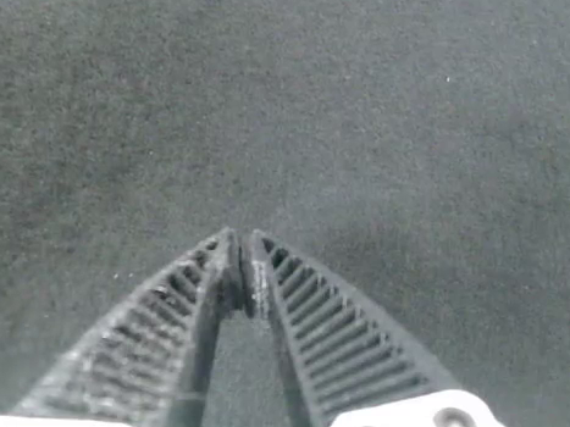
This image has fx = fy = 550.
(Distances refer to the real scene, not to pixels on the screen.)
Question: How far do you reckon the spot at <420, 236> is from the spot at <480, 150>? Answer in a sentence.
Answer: The Euclidean distance from the spot at <420, 236> to the spot at <480, 150> measures 4.3 centimetres.

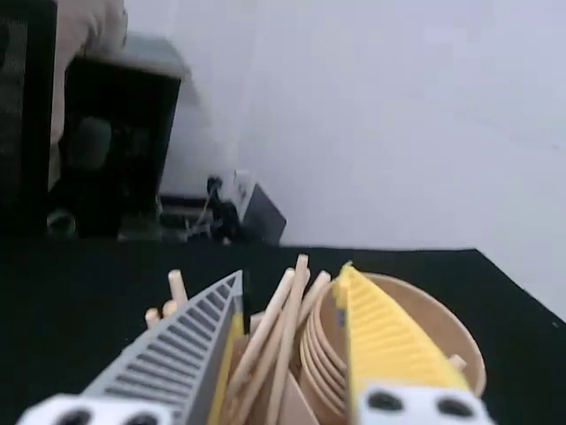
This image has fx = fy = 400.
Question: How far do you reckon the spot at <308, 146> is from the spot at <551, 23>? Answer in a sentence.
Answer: The Euclidean distance from the spot at <308, 146> to the spot at <551, 23> measures 62.3 centimetres.

